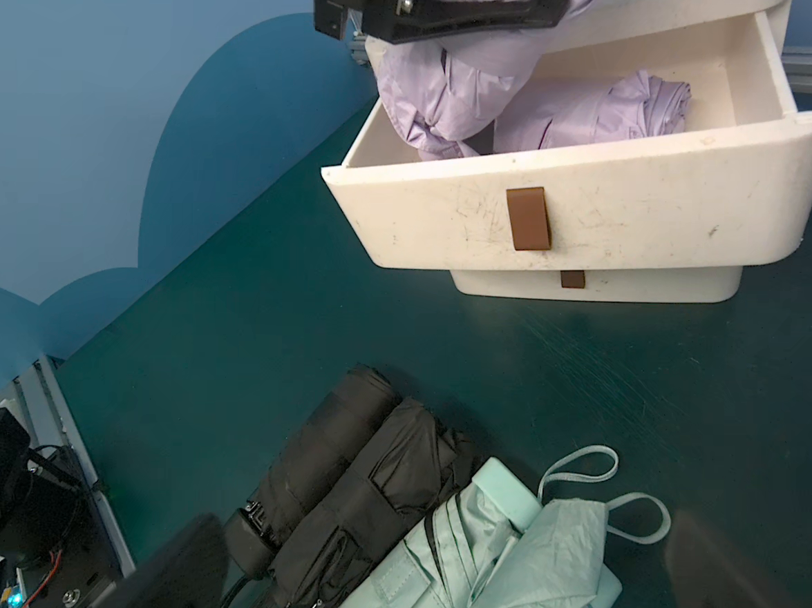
Input: In 3D, how far are the fingertips from the drawer at x=635, y=201 in cm? Number only.
Output: 20.0
